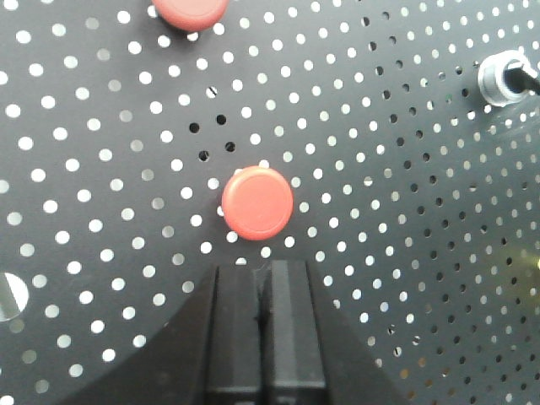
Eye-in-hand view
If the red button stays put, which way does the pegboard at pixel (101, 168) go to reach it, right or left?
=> Right.
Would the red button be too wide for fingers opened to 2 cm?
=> Yes.
